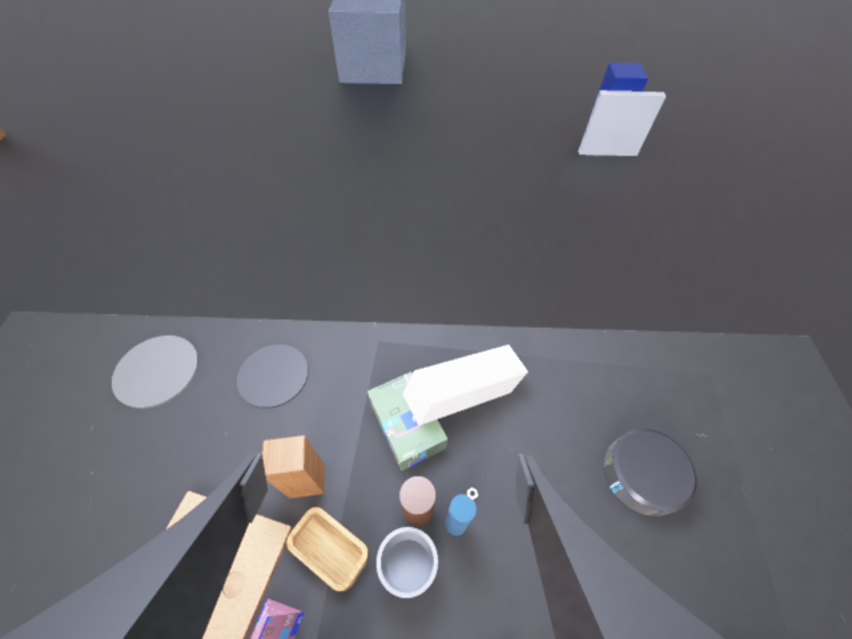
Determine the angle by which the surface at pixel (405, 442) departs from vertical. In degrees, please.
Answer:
90 deg.
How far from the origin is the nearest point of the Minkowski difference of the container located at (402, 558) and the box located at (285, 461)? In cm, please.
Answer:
9 cm.
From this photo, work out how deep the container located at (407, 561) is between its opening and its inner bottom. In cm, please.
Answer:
4 cm.
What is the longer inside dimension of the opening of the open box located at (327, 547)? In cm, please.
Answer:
7 cm.
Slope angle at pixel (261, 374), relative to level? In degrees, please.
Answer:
0 deg.
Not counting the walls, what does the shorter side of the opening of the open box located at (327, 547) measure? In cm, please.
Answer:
4 cm.
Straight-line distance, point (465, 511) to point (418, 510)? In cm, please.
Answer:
4 cm.
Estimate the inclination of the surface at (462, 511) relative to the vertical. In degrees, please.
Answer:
89 deg.
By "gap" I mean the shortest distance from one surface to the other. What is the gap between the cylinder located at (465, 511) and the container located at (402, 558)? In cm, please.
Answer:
2 cm.
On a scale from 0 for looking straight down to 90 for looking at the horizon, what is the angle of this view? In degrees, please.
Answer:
34 deg.
